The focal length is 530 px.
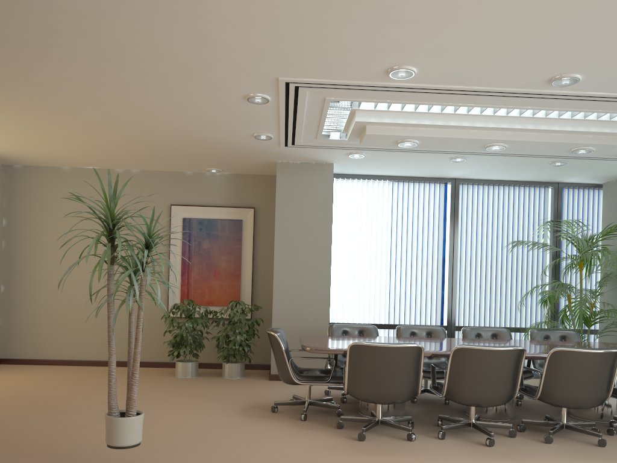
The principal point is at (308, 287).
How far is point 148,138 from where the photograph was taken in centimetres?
642

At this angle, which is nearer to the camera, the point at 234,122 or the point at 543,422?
the point at 543,422

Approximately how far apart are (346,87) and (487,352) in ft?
8.35

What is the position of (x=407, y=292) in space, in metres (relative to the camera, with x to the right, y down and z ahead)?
(1.52, 0.06, 8.21)

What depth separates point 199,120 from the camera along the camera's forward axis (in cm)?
564

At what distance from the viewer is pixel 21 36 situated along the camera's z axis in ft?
12.5

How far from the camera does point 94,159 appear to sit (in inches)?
299

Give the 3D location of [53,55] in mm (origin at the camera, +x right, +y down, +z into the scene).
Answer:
(-1977, -1803, 4117)

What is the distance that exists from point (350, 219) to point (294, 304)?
172cm

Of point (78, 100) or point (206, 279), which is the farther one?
point (206, 279)

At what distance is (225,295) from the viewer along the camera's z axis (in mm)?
8218

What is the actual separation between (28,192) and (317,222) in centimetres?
450

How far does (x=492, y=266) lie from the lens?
8.28 metres

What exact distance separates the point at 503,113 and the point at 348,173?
308 centimetres

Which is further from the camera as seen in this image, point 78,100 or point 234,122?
point 234,122

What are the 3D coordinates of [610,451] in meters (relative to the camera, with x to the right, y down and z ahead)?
(2.52, 1.37, 4.44)

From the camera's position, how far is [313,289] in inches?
291

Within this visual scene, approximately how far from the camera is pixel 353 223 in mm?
8192

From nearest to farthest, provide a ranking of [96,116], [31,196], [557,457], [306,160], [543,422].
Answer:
[557,457] → [543,422] → [96,116] → [306,160] → [31,196]

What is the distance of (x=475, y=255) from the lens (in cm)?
828

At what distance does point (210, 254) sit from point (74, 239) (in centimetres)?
209

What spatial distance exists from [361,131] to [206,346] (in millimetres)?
4286

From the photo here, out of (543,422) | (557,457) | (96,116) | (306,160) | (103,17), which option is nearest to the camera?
(103,17)
